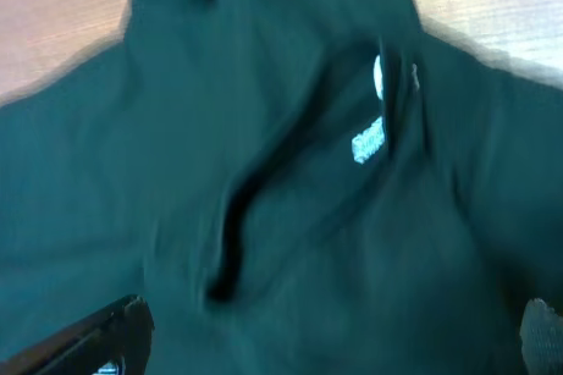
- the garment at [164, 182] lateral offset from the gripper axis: 116 mm to the left.
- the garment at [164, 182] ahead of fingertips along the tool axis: 165 mm.
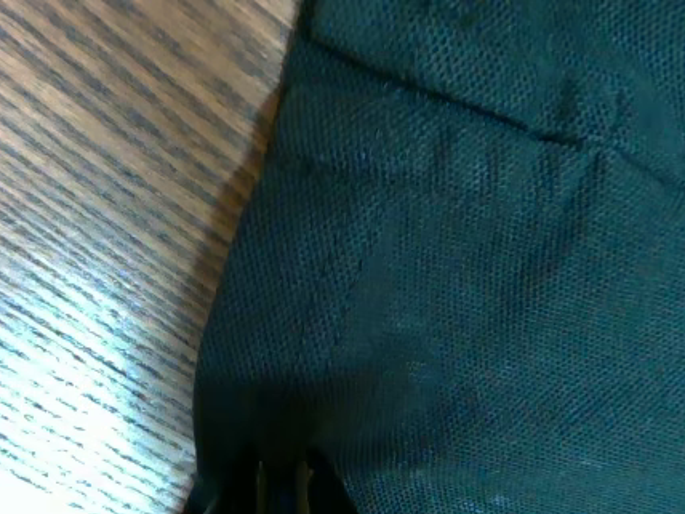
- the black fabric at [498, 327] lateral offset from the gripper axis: 39 mm to the right.
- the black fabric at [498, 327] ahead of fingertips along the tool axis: 9 mm.
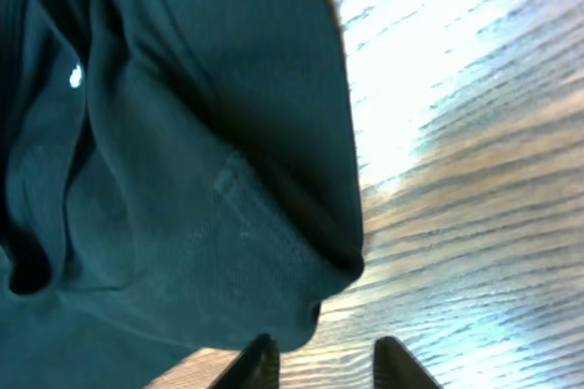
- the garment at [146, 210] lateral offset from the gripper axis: 80 mm to the left.
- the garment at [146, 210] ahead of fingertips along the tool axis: 91 mm.
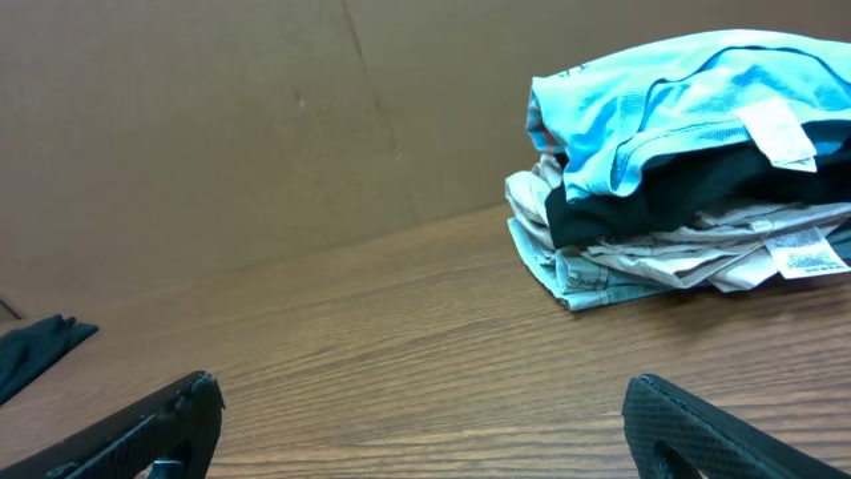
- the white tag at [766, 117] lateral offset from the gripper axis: 224 mm to the right.
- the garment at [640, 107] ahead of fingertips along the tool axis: 255 mm.
